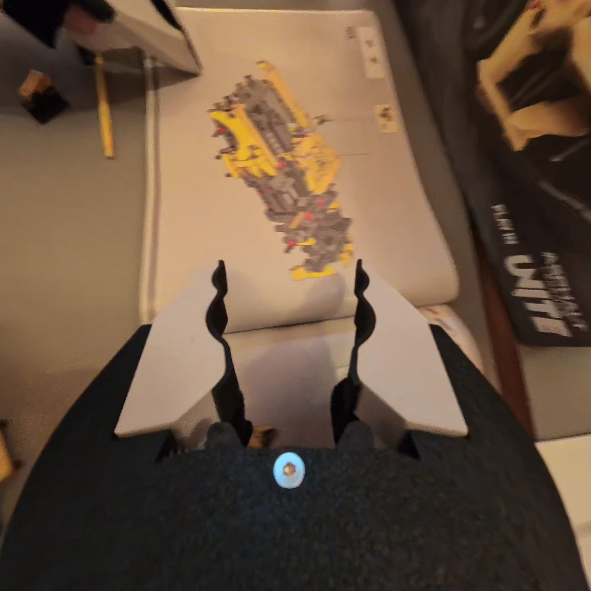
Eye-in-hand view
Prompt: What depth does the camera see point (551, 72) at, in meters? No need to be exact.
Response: 0.14

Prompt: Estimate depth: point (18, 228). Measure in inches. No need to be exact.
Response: 7

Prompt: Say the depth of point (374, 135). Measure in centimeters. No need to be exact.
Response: 20

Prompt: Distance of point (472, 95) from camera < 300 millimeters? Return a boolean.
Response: True

